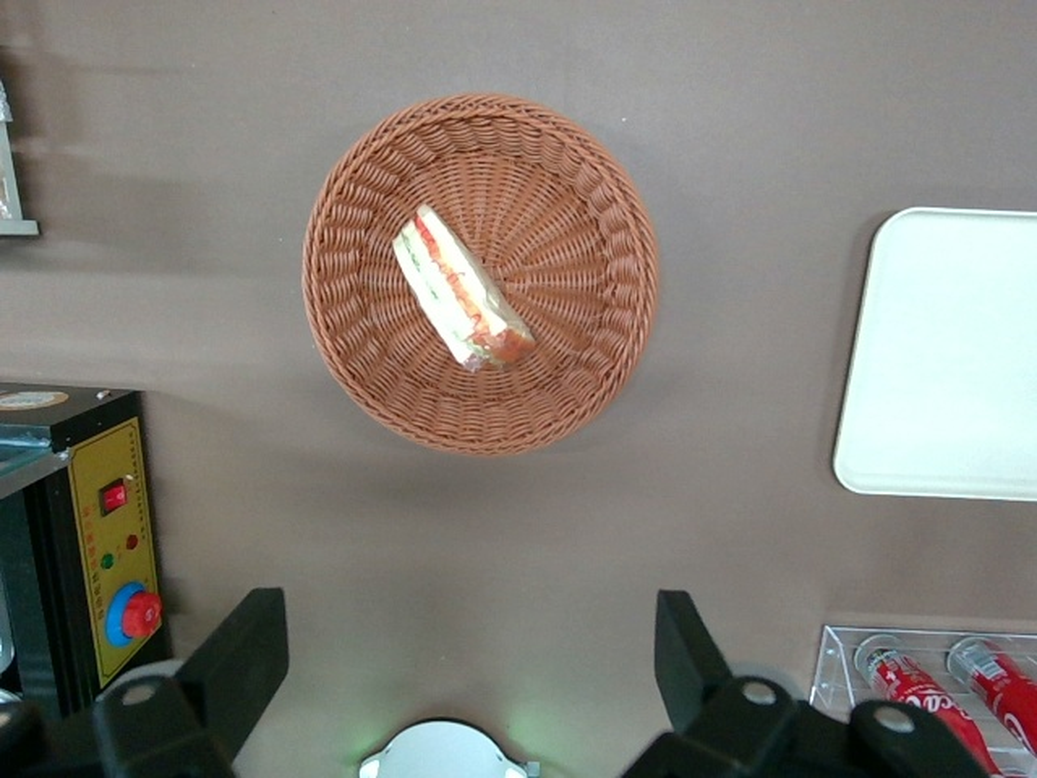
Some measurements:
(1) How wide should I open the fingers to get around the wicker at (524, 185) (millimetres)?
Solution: 289 mm
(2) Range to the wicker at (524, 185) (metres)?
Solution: 0.53 m
